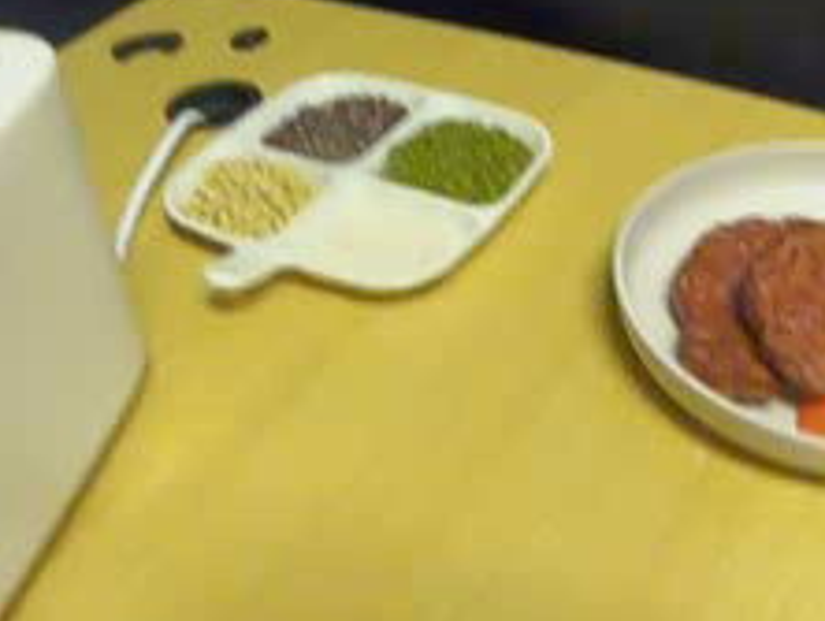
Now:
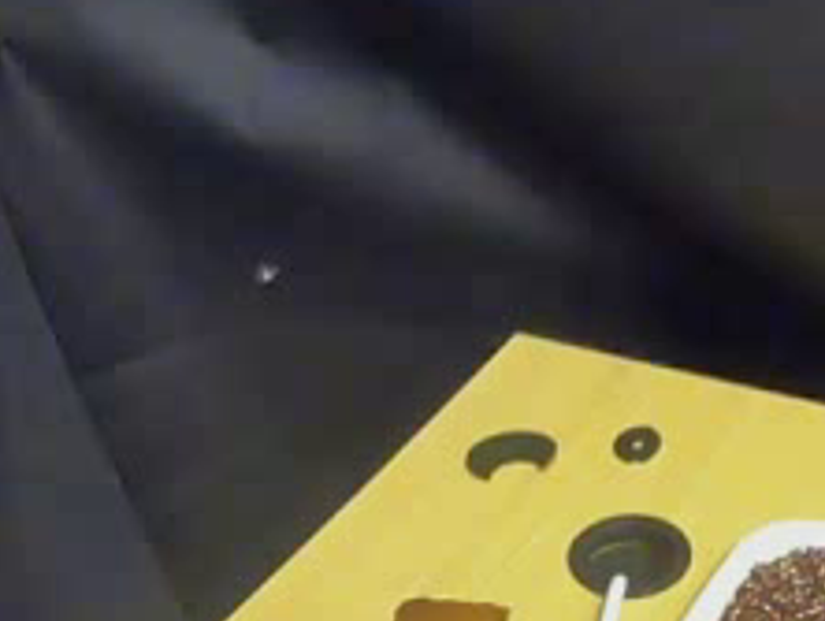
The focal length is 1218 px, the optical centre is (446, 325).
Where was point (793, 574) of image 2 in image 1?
[329, 110]
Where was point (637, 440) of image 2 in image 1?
[250, 36]
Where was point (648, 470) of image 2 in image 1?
[252, 54]
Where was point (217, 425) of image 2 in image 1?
out of view
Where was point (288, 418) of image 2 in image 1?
hidden
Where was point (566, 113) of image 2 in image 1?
out of view
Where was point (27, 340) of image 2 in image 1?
out of view
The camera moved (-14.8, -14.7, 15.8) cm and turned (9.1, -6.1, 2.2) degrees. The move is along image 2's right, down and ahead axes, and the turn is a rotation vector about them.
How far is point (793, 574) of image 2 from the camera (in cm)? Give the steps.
Match in image 1: (329, 110)
Lens distortion: too large to triangulate
Depth: about 50.2 cm
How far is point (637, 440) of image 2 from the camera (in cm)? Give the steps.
Match in image 1: (250, 36)
Lens distortion: too large to triangulate
Depth: about 62.0 cm
